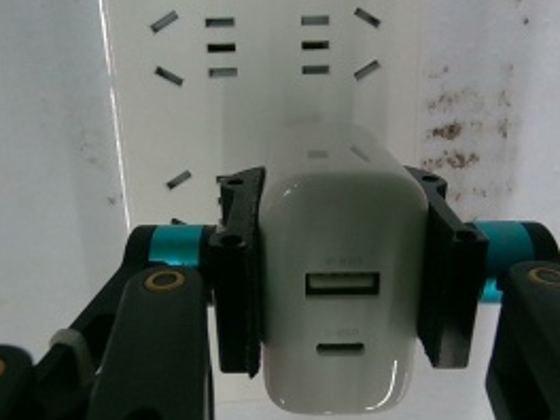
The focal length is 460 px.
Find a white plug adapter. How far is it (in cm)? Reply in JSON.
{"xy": [344, 204], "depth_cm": 8.0}
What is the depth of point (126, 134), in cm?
12.6
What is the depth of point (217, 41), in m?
0.122
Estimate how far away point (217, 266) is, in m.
0.078
